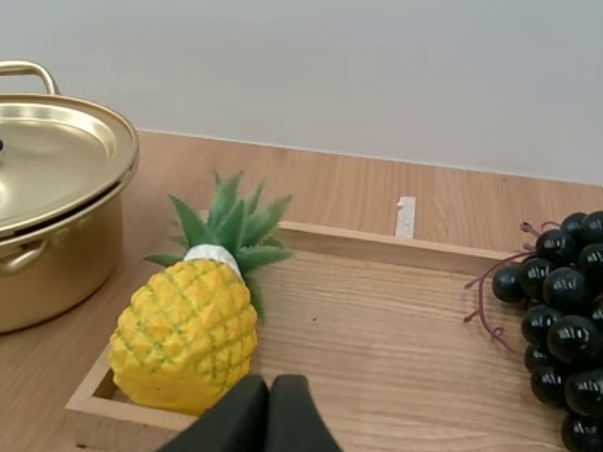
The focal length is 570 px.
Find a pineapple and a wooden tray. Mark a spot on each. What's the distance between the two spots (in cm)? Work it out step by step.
Pineapple: pixel (184, 339), depth ~ 21.6 cm
Wooden tray: pixel (425, 401), depth ~ 26.5 cm
Gap across the image ~ 10.7 cm
Depth gap = 26.5 - 21.6 = 4.9 cm
Straight-line distance = sqrt(gap across the image**2 + depth gap**2) = sqrt(10.7**2 + 4.9**2) = 11.8 cm
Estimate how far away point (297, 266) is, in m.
0.344
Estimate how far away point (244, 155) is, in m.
0.477
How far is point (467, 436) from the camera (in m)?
0.251
